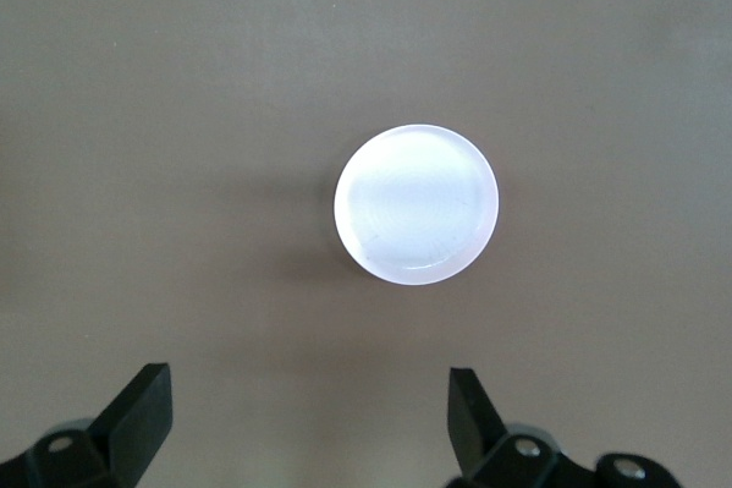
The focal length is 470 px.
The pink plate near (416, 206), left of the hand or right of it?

right

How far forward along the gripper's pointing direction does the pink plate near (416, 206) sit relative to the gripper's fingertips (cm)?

around 38.3 cm

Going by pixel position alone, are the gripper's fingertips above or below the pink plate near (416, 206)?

below

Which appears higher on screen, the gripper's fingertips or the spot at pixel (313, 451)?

the gripper's fingertips

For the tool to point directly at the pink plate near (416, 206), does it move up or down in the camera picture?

up

